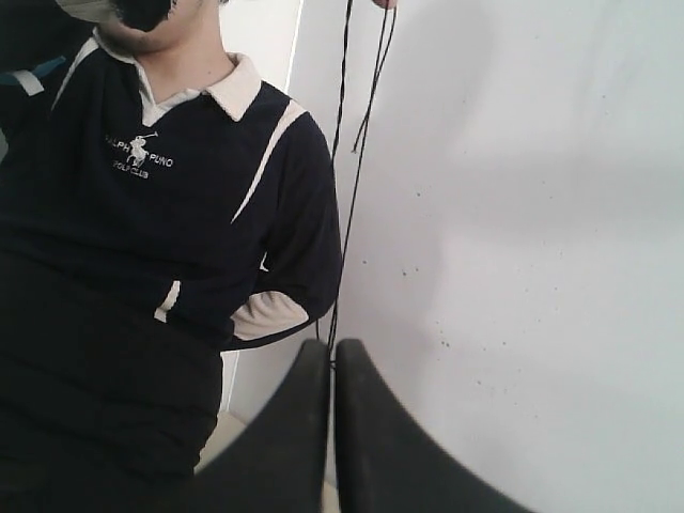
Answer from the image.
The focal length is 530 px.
**Let me know the depth of point [407, 74]. Use inches.**
38.5

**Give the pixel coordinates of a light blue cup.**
Light blue cup not visible

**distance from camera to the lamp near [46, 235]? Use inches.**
Can't see any lamp

**Find the navy polo shirt and give the pixel.**
[139, 246]

